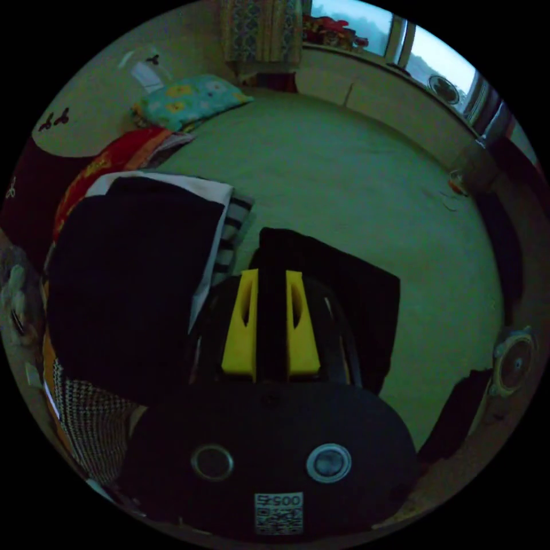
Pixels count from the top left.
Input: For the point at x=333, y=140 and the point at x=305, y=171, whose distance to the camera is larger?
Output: point at x=333, y=140
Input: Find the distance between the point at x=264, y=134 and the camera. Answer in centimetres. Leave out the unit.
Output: 50.4
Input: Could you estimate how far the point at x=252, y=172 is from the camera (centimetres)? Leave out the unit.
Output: 42.1
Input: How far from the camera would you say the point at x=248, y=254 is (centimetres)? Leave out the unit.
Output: 34.2
